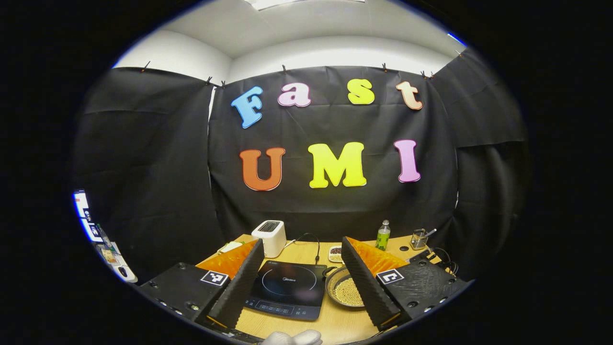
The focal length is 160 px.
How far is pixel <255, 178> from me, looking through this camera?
Looks like 0.942 m.
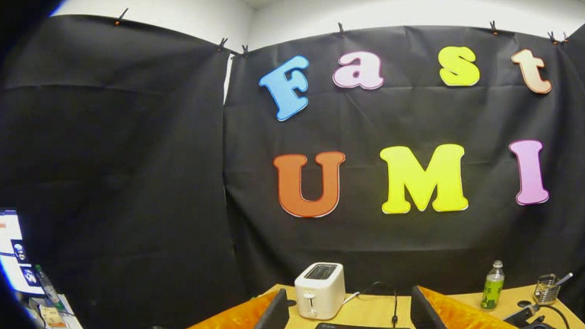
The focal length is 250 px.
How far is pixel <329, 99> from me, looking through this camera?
Looks like 1.045 m.
